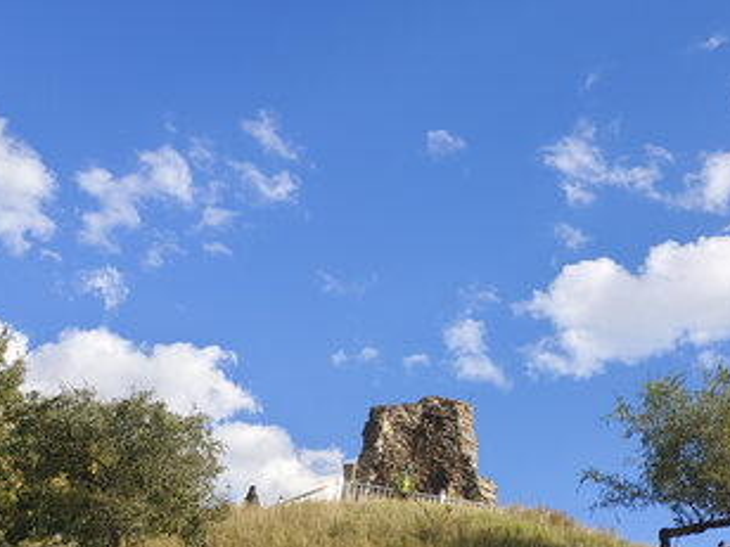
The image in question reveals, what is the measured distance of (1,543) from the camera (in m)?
23.4

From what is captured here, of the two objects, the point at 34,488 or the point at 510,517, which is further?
the point at 510,517

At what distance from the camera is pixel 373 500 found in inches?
1305

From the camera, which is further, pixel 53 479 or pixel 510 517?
pixel 510 517

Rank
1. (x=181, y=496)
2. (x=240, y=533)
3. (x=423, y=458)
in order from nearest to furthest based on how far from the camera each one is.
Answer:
1. (x=181, y=496)
2. (x=240, y=533)
3. (x=423, y=458)

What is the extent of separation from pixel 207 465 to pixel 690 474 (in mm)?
15326

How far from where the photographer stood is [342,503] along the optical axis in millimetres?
32300

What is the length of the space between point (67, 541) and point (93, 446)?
2.69 metres

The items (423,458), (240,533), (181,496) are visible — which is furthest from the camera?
(423,458)

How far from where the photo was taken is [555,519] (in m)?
32.3

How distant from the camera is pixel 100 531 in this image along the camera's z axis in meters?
21.6

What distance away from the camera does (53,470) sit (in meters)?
22.6

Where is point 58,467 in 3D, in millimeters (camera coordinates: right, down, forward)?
(-7488, 4913, 22518)

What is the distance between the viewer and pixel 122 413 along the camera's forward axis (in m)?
22.7

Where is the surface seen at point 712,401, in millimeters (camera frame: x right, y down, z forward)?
(11987, 4448, 27066)

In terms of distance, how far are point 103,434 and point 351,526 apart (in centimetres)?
956

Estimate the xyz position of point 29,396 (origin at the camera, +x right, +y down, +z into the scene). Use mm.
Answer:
(-8848, 3383, 24522)

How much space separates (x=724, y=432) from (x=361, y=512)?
1303 cm

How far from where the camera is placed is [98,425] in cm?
2239

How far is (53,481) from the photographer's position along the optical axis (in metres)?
22.8

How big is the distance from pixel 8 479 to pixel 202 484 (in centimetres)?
498

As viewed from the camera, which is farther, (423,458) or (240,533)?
(423,458)

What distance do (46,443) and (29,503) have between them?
175cm
